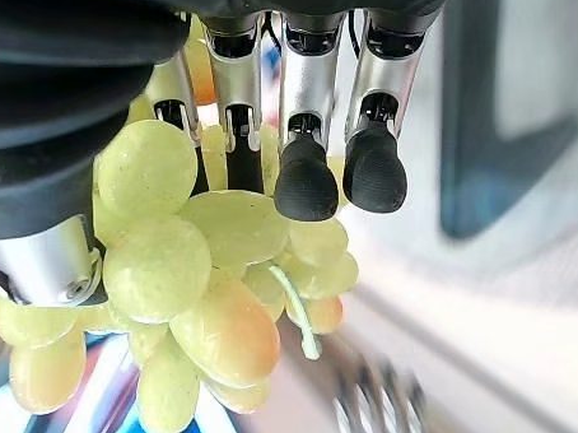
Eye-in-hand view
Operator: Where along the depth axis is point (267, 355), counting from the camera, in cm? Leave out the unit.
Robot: 10.3
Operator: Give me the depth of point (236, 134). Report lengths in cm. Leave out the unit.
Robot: 14.0
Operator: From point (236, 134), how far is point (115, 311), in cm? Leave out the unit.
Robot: 7.2
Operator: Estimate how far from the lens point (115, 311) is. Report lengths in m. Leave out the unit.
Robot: 0.094
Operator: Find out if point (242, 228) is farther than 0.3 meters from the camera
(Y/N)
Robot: N
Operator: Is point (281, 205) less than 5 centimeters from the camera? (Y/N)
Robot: N
